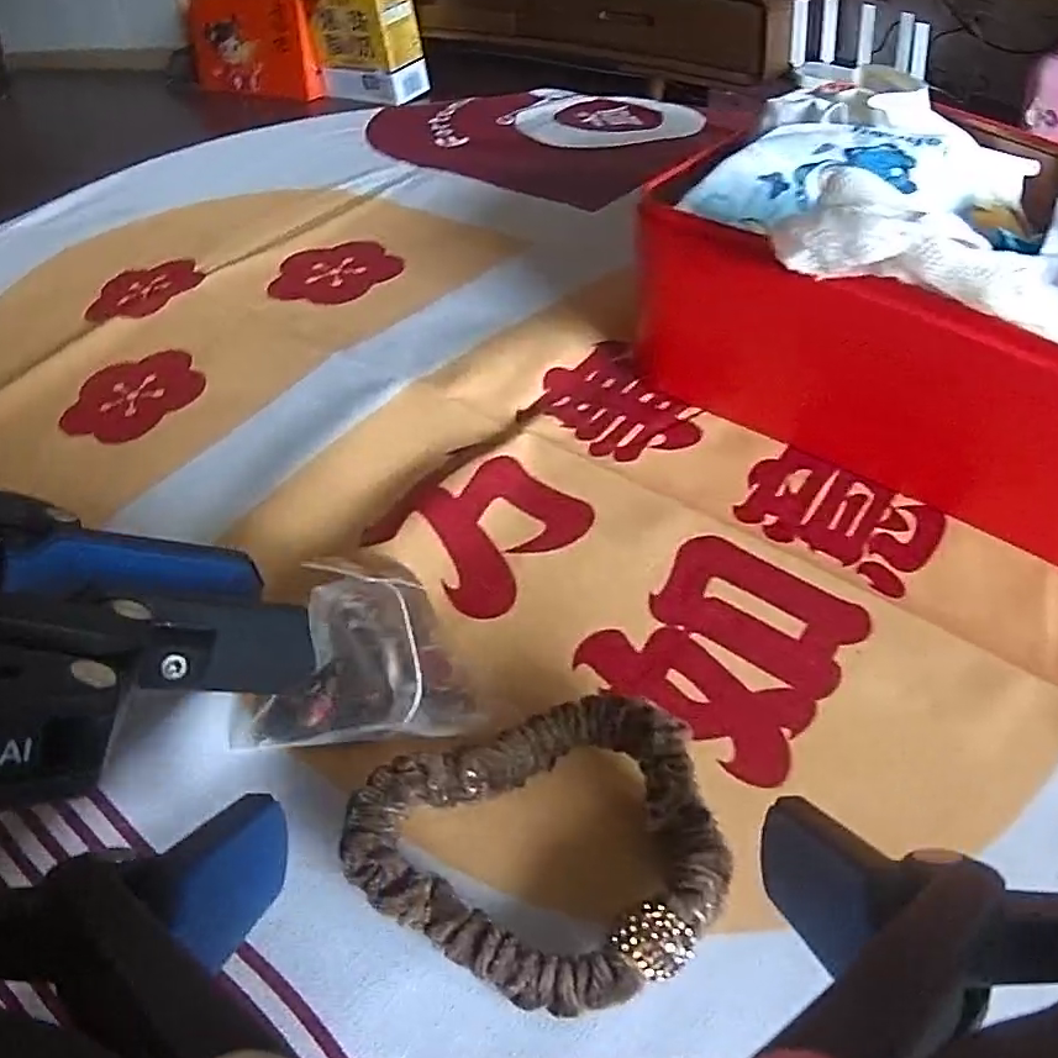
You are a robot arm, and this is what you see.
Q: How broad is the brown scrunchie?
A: 6.3 centimetres
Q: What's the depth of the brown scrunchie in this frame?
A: 15.4 centimetres
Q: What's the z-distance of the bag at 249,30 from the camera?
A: 195.2 centimetres
